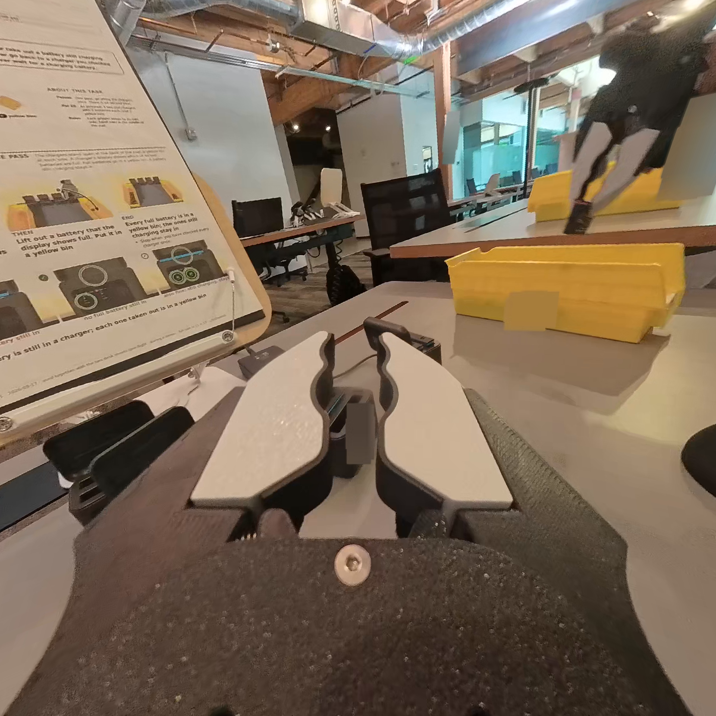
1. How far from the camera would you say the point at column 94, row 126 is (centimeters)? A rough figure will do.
33 cm.
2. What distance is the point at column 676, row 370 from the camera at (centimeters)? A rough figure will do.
32 cm.
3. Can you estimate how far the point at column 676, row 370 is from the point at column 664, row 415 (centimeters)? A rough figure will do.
9 cm.
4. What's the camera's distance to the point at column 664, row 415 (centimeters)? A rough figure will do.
27 cm.
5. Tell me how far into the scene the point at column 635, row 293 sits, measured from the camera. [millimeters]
352 mm.
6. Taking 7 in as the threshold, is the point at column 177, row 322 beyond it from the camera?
Yes.
